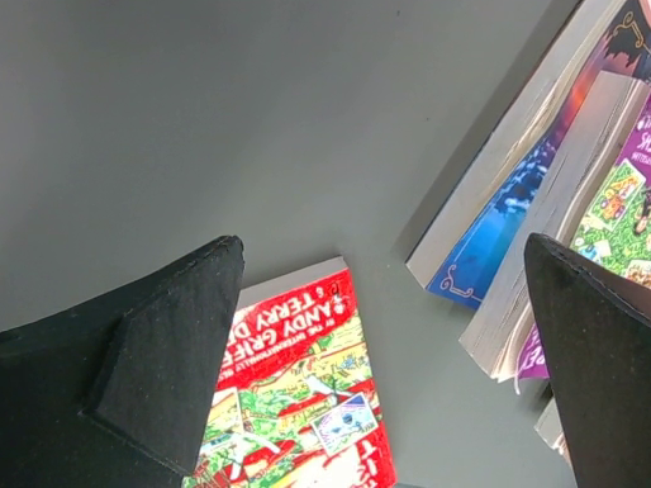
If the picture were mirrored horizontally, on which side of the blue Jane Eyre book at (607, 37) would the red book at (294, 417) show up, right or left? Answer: right
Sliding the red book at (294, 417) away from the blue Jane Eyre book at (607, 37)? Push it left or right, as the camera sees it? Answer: left
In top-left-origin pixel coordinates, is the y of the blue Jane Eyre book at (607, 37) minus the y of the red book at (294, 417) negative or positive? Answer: negative
